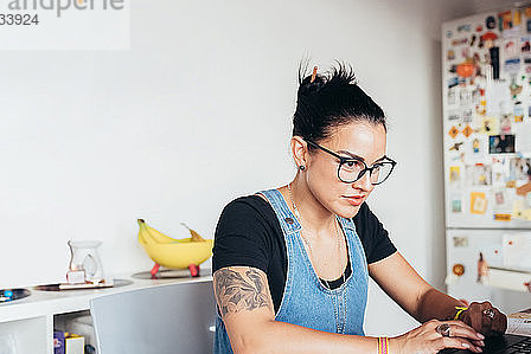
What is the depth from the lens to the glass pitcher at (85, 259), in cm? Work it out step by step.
Edge pixels: (85, 240), (85, 284)
Real span across the view ≈ 14.7 cm
Span in pixels = 284 − 240 = 44 px
Focal length ≈ 670 px
Depth = focal length × real span / span in pixels = 670 × 14.7 / 44 = 223.8 cm
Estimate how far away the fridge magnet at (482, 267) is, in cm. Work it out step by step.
Edge pixels: (480, 251), (480, 283)
Real span across the view ≈ 15.8 cm
Span in pixels = 283 − 251 = 32 px
Depth = focal length × real span / span in pixels = 670 × 15.8 / 32 = 330.8 cm
